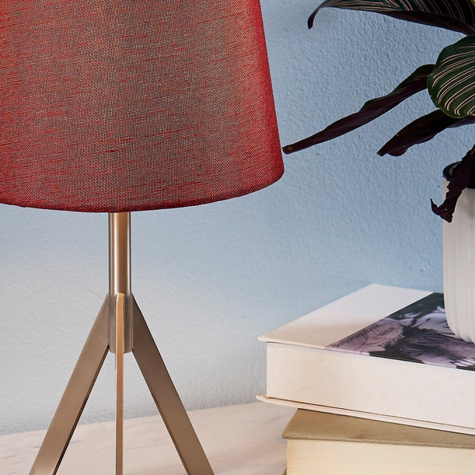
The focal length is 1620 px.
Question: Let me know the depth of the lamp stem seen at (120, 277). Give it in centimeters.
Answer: Maybe 102.6cm.

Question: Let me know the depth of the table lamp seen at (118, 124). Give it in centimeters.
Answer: Maybe 90.7cm.

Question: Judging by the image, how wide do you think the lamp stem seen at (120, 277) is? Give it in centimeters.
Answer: Around 1.3cm across.

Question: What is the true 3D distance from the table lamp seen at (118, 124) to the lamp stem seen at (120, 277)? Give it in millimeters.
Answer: About 152mm, straight-line.

